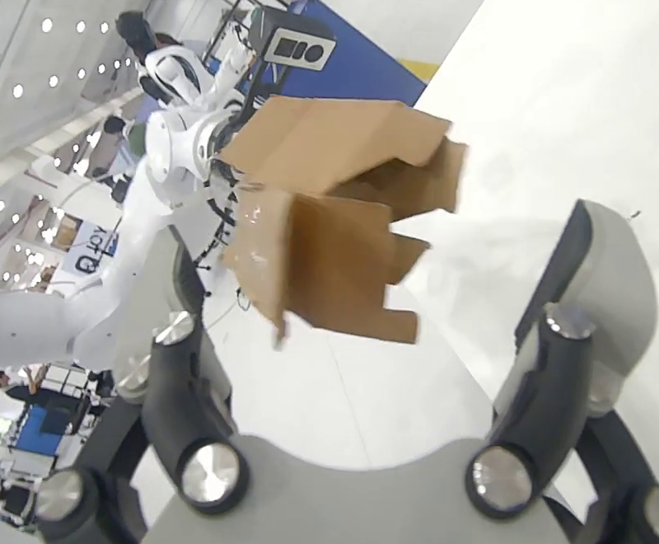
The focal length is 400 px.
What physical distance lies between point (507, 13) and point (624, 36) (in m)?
0.245

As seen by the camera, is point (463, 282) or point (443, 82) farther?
point (443, 82)

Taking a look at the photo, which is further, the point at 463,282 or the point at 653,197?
the point at 463,282

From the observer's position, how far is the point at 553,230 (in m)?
0.379

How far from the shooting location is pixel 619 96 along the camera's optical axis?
1.192 feet

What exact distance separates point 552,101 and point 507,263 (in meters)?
0.208

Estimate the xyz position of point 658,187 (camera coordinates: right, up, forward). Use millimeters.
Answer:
(283, 70, 309)

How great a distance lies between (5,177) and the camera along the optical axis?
5.335 meters

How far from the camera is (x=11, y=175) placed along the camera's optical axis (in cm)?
538.6

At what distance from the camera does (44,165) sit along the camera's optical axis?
559.6 centimetres

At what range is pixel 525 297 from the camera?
385 millimetres

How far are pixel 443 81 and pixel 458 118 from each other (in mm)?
123

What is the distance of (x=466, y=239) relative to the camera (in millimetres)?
476

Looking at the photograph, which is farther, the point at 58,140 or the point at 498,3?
the point at 58,140

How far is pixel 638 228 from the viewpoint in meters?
0.314

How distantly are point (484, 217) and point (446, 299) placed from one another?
4.32 inches

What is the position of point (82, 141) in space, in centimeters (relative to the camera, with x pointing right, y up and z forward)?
(-376.9, 199.1, 587.0)

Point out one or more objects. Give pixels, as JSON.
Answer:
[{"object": "carton", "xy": [333, 179]}]
